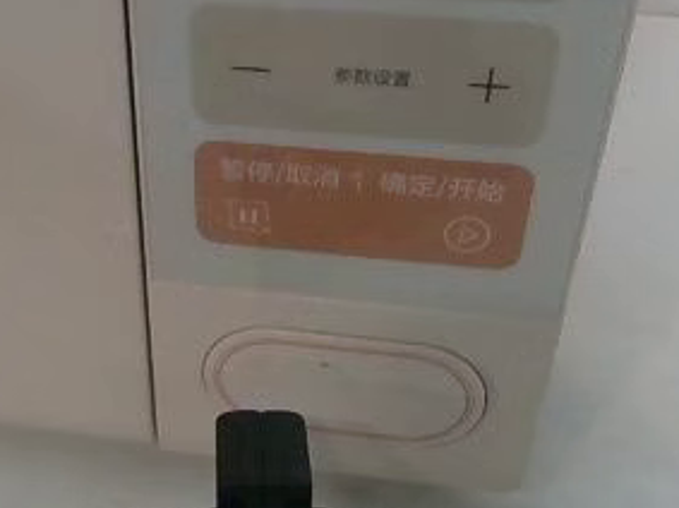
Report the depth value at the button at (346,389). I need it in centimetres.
19.4 centimetres.

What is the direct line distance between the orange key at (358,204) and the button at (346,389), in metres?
0.047 metres.

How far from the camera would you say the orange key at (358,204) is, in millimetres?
169 millimetres.

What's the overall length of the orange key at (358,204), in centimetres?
6.0 centimetres.

